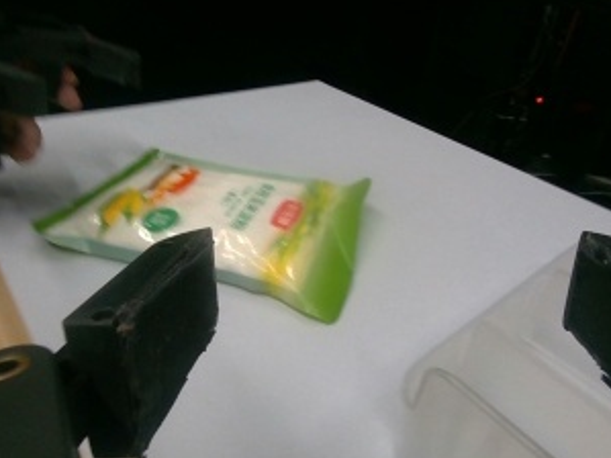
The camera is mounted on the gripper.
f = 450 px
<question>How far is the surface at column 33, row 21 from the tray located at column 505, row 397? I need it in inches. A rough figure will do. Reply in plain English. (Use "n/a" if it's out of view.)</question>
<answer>Roughly 16 in in a straight line.</answer>
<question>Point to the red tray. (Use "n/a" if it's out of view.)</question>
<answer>n/a</answer>
